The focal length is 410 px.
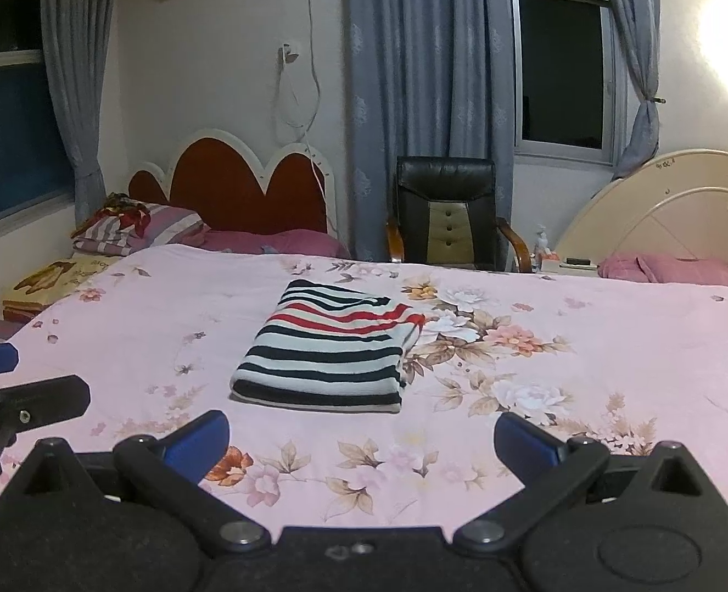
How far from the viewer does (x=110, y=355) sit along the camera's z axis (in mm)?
560

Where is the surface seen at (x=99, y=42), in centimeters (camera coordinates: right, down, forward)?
(-157.5, -154.9, 170.5)

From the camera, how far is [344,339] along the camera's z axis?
0.53m

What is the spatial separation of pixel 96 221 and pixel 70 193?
0.36 metres

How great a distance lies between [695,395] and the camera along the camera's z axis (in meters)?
0.42

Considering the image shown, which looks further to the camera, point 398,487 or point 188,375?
point 188,375

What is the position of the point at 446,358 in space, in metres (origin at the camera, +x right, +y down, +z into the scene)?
(0.113, 0.085, 0.549)

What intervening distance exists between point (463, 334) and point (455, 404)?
180 millimetres

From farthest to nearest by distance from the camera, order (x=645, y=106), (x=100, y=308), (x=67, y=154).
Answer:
(x=67, y=154), (x=645, y=106), (x=100, y=308)

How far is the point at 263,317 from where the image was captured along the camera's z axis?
0.69 meters

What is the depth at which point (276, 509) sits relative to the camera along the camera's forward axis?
32.6cm

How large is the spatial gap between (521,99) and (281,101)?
1.22 meters

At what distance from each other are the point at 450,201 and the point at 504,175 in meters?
0.31

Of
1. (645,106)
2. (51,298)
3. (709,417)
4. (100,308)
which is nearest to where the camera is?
(709,417)

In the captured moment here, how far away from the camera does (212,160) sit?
2.10 meters

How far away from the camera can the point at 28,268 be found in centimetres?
161.3

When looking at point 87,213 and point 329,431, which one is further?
point 87,213

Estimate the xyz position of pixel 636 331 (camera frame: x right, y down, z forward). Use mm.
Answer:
(469, 54, 587)

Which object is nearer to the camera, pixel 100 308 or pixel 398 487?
pixel 398 487

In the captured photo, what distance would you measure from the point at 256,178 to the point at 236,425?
189.2 centimetres

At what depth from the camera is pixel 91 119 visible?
1.82 metres

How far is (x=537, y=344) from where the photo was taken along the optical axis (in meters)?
0.58

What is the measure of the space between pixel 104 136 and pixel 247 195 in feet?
3.46
